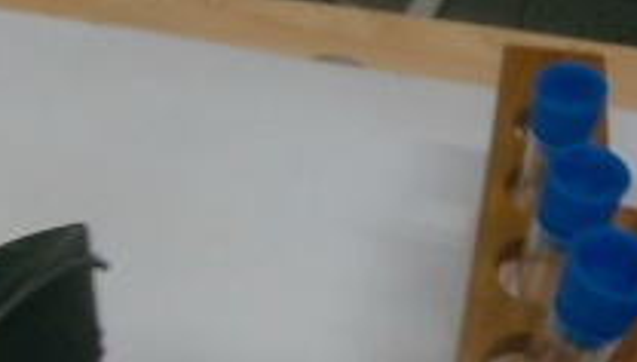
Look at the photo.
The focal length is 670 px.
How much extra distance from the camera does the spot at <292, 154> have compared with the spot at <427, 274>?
6.0 cm
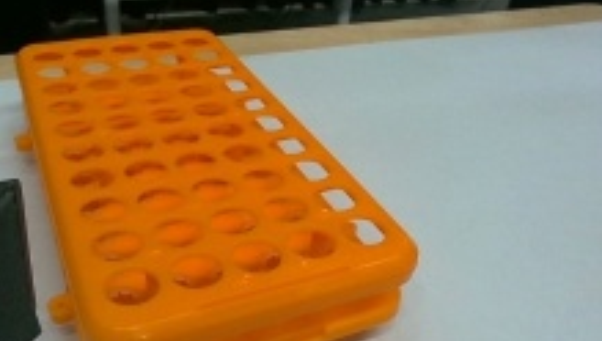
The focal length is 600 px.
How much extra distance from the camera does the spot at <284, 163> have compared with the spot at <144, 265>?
6.5 cm
